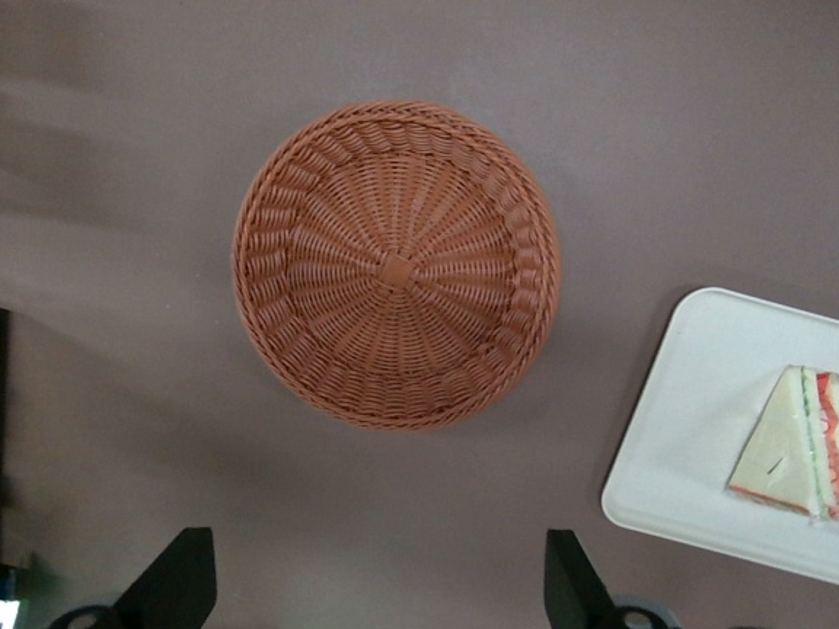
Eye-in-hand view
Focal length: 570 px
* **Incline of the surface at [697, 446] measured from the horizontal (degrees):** 0
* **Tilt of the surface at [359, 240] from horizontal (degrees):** 3
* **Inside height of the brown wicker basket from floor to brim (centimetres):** 4.8
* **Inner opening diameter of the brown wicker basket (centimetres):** 27.5
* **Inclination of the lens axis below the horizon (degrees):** 77
